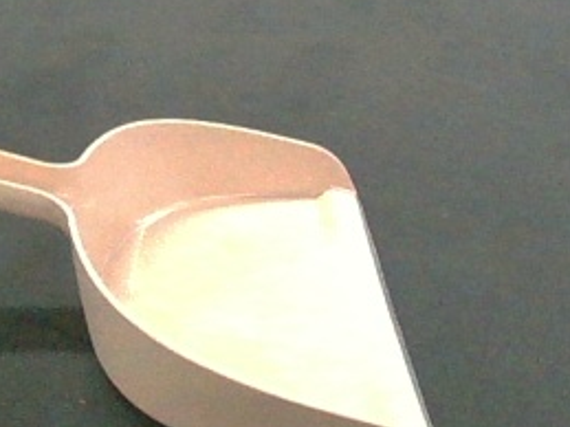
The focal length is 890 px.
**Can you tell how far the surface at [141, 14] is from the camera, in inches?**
Maybe 32.8 inches.

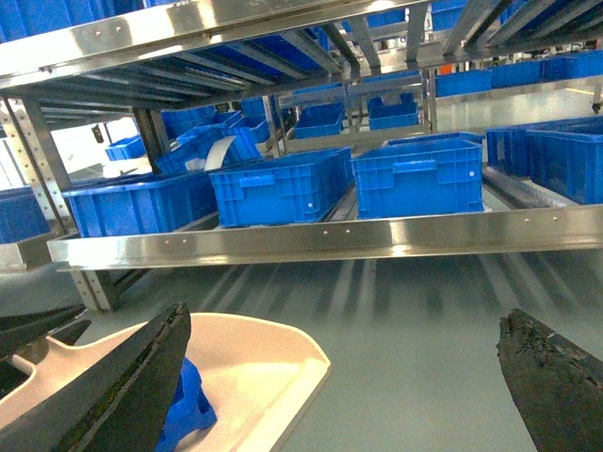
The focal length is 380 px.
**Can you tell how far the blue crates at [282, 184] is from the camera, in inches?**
Maybe 41.4 inches.

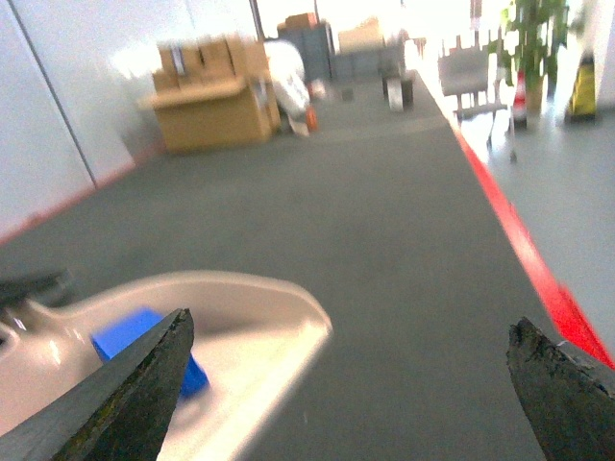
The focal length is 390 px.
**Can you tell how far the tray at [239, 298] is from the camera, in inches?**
Maybe 11.3 inches.

